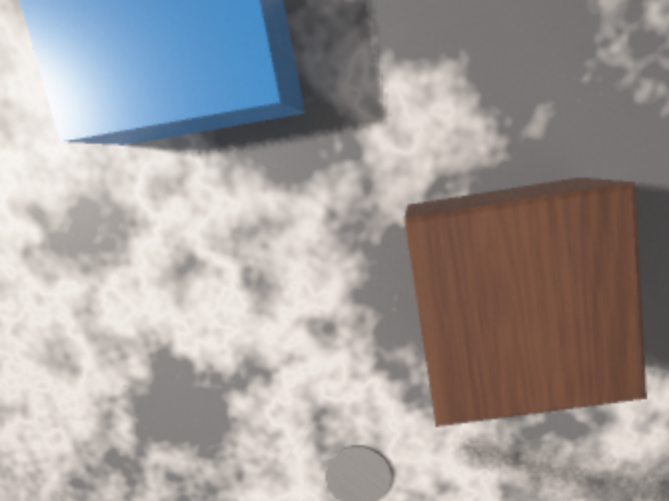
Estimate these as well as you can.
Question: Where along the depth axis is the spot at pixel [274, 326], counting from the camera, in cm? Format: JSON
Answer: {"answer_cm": 23.0}

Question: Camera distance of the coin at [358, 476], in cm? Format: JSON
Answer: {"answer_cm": 23.1}

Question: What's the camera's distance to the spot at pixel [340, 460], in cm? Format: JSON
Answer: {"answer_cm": 23.1}

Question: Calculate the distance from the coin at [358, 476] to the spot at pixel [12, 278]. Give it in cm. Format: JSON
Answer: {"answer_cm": 14.4}

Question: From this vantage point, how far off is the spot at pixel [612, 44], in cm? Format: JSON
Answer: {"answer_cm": 20.4}

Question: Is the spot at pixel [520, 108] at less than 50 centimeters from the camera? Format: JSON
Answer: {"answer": true}

